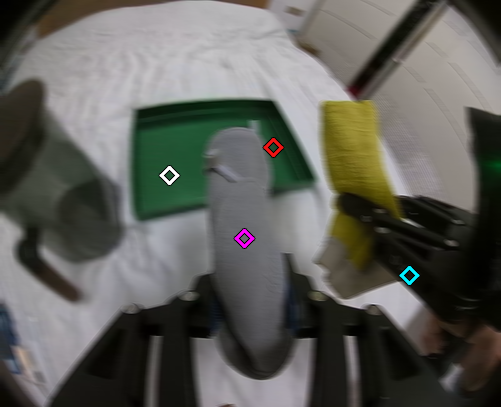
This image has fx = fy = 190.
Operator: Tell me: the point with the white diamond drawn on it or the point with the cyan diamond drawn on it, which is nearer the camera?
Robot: the point with the cyan diamond drawn on it
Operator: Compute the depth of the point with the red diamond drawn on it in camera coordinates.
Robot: around 37.8 cm
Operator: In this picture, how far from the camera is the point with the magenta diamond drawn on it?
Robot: around 8.3 cm
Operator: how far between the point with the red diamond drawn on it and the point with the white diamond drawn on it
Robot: around 21.0 cm
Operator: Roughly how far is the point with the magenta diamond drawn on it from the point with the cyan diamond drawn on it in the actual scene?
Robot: around 9.1 cm
